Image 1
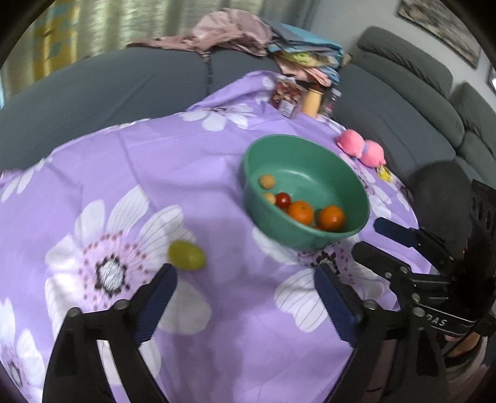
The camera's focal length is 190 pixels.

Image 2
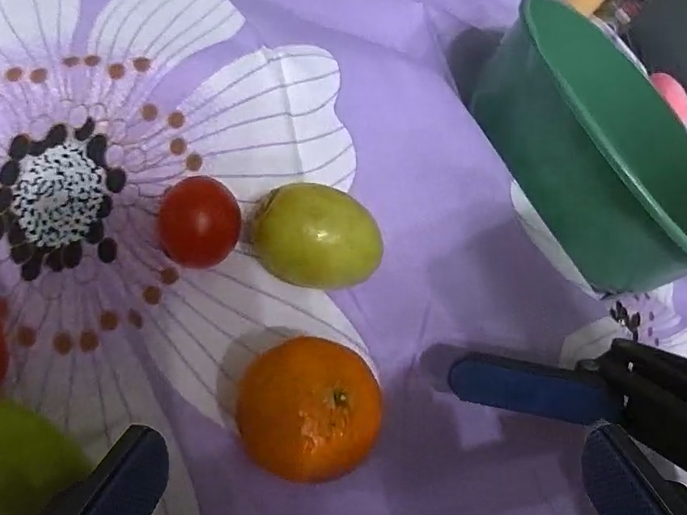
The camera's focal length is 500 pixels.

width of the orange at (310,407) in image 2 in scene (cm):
4.2
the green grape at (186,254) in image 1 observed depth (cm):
20.4
